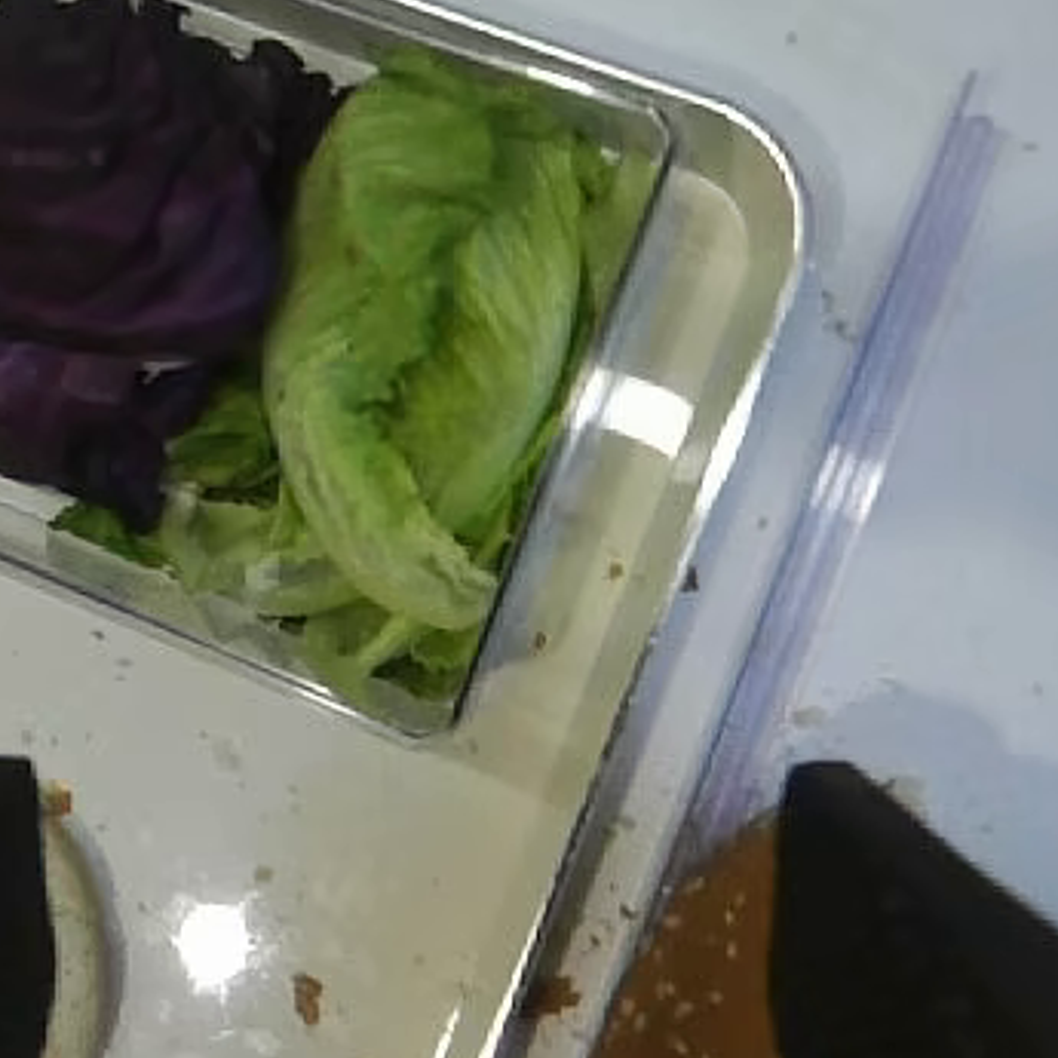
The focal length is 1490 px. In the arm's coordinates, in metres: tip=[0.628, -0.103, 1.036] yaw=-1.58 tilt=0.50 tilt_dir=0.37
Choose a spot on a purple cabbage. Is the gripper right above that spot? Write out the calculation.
Purple cabbage: at (69, 188)
Going straight down, the gripper lands at: (596, 689)
Gap right in the picture ≈ -0.102 m
Gap up in the picture ≈ 0.102 m
Picture right, in the arm's axes = (cos(yaw), sin(yaw)) = (cos(-1.58), sin(-1.58)) = (-0.009, -1.000)
Picture up, in the arm's axes = (-sin(yaw), cos(yaw)) = (1.000, -0.009)
Move = gap right × picture right + gap up × picture up = -0.102 × (-0.009, -1.000) + 0.102 × (1.000, -0.009) = (0.103, 0.101) m
Target = tip + move = (0.628, -0.103) + (0.103, 0.101) = (0.731, -0.002) m
Distance to move = √(0.103² + 0.101²) = 0.144 m
Lined up (within 0.02 m)? 0.144 ≥ 0.02, so no
